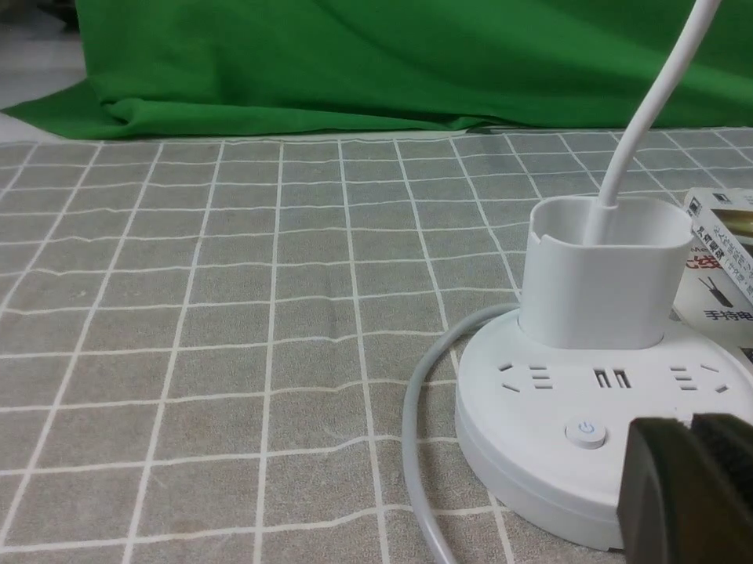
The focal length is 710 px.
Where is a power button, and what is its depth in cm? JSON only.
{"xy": [586, 432], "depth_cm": 27.9}
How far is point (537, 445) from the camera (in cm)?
27.8
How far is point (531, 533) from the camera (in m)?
0.28
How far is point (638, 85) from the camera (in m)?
0.61
